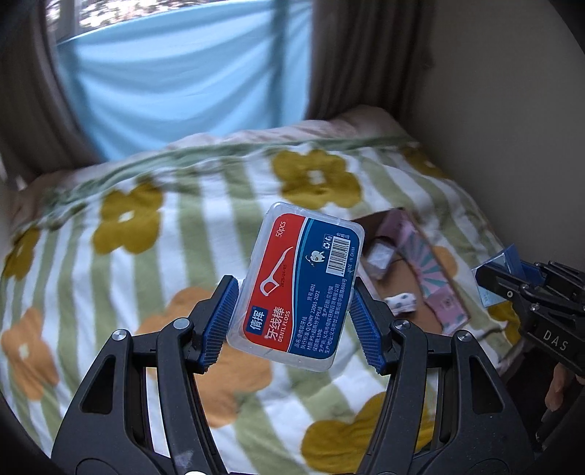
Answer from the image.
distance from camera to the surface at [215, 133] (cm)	98.3
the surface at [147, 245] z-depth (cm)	46.3
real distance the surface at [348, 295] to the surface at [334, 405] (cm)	35.0
